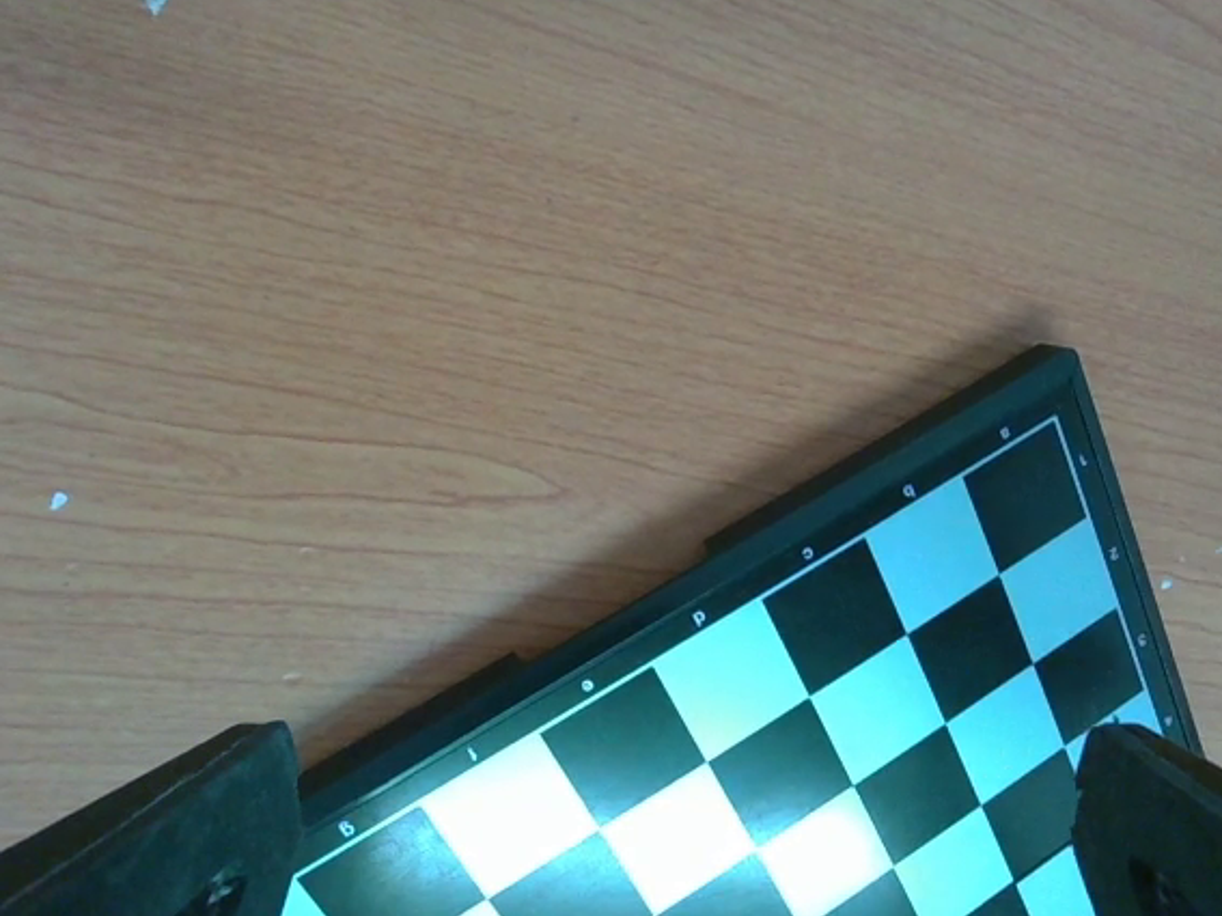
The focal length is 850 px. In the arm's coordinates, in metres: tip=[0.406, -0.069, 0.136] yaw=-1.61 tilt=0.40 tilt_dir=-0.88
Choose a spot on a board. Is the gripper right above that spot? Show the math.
Board: pixel (792, 774)
Spot straight below the gripper: (538, 532)
Gap right in the image: about 0.063 m
Gap up in the image: about -0.067 m
Image right, in the arm's axes = (cos(yaw), sin(yaw)) = (cos(-1.61), sin(-1.61)) = (-0.039, -0.999)
Image up, in the arm's axes = (-sin(yaw), cos(yaw)) = (0.999, -0.039)
Move = gap right * image right + gap up * image up = 0.063 * (-0.039, -0.999) + (-0.067) * (0.999, -0.039) = (-0.069, -0.060) m
New position = tip + move = (0.406, -0.069) + (-0.069, -0.060) = (0.337, -0.129) m
Length of the move = sqrt((-0.069)^2 + (-0.060)^2) = 0.091 m
Lined up (within 0.02 m)? 0.091 >= 0.02, so no
